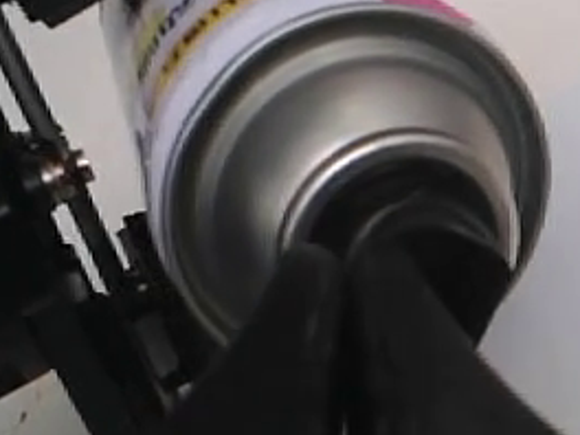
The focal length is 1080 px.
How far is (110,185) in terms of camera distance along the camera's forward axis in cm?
46.8

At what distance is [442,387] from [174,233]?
0.08 m

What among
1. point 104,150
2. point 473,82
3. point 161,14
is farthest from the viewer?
point 104,150

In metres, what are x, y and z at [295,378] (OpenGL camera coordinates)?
(0.000, -0.013, -0.089)

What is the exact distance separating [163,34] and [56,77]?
37.1cm

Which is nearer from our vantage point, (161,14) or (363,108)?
(363,108)

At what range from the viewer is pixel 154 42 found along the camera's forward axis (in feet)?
0.61

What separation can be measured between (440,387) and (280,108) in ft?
0.24

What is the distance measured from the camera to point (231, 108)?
0.16 metres

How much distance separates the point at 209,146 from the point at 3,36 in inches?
2.67

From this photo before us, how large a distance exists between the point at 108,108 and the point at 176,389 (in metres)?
0.27

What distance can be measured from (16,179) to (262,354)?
0.388 ft

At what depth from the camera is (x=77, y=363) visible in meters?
0.22

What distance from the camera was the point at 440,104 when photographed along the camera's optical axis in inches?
6.10

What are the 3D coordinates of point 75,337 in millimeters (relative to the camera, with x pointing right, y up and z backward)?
(-41, -22, -215)

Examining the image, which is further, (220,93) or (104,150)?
(104,150)

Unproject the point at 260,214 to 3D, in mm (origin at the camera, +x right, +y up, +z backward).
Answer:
(-4, 1, -154)

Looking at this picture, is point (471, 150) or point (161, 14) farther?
point (161, 14)

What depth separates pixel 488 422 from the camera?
0.08 metres

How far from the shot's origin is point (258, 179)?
6.04 inches

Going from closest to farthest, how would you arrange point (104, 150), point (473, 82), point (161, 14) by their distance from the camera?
point (473, 82) < point (161, 14) < point (104, 150)

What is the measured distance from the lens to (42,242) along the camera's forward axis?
0.668ft

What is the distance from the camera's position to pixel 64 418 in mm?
415
